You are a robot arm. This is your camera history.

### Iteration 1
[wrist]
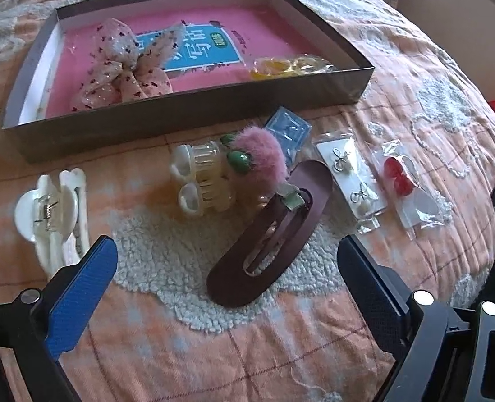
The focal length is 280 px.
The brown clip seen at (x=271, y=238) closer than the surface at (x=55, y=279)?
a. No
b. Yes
a
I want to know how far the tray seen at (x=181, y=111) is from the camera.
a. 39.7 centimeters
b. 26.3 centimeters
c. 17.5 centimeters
c
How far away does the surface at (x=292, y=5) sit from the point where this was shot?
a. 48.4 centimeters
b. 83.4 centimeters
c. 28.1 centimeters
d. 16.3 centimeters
c

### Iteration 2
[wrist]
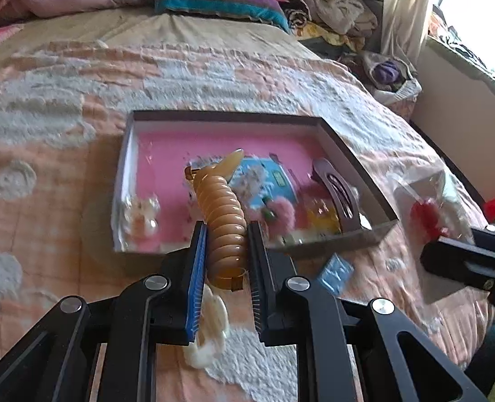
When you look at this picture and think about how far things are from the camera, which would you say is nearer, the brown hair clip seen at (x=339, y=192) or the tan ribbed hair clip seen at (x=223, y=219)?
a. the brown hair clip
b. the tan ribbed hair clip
b

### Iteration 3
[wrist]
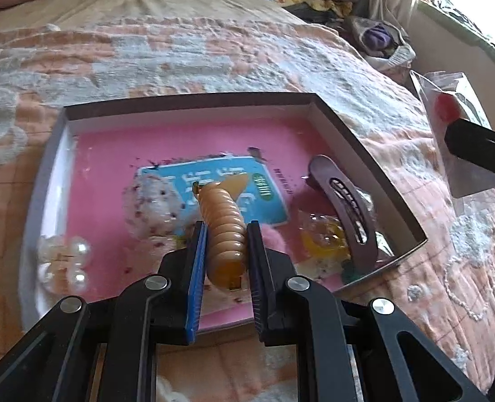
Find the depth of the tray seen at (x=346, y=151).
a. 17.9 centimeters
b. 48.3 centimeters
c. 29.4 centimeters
c

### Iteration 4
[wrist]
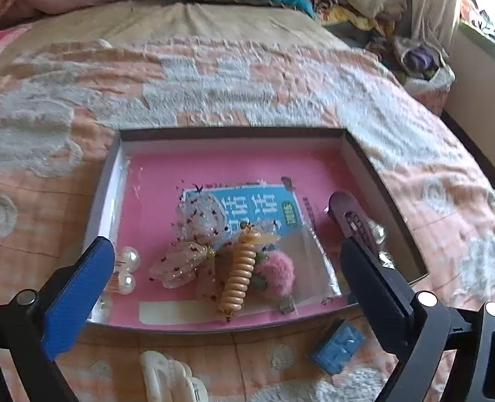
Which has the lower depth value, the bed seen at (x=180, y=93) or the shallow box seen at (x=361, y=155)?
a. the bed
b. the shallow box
b
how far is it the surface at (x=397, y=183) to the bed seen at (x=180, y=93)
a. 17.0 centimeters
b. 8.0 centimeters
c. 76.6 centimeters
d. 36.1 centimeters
d
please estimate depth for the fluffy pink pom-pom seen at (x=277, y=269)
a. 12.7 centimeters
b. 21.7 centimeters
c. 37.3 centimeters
b
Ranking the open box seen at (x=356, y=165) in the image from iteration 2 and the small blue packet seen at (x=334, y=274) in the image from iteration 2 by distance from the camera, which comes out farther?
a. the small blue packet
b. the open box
b

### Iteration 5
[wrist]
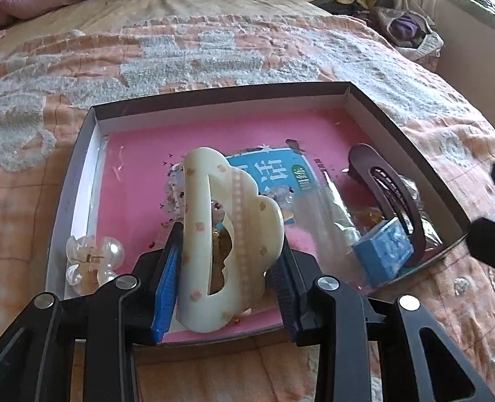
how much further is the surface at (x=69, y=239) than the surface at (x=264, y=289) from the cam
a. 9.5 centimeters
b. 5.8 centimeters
b
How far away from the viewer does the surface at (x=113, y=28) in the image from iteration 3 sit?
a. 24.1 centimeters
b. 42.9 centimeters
b
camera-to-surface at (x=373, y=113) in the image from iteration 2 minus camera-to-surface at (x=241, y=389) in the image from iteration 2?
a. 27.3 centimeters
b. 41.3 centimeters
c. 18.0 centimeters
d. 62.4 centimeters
b
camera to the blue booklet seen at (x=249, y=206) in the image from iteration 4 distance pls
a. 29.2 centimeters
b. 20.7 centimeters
a
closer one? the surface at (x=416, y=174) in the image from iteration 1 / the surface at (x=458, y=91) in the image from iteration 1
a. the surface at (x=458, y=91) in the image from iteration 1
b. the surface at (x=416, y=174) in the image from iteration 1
b
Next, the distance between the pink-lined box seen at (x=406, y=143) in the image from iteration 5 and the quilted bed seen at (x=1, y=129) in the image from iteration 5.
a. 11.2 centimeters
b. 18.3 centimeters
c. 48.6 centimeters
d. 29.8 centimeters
c
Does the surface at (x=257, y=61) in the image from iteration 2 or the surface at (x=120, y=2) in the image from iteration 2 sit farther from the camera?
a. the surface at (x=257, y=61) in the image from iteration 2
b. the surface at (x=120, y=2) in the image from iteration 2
b
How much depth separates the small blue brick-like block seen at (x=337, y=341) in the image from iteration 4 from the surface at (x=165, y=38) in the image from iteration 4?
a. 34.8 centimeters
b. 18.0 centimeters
a
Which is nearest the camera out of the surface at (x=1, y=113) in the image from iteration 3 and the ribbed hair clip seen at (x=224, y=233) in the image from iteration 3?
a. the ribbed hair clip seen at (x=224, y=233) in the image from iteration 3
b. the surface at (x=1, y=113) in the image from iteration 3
a
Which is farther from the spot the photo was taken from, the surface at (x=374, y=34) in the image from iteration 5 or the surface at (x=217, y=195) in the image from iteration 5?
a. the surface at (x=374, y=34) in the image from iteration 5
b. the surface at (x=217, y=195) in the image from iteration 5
a
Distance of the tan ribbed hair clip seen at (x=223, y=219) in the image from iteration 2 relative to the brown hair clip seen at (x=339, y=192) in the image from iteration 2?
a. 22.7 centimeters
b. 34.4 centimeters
a
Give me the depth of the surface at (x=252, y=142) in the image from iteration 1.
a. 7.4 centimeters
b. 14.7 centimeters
b
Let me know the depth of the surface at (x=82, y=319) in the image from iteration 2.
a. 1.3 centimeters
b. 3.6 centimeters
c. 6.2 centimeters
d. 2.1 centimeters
c
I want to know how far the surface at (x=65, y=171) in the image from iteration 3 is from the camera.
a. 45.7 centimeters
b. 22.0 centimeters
b
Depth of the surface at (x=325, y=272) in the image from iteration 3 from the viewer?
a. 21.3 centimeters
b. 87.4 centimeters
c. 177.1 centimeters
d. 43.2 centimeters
a
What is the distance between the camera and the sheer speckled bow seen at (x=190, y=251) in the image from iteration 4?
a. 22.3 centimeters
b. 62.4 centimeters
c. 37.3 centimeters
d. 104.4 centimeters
a
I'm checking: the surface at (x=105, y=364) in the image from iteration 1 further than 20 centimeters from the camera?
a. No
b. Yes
a
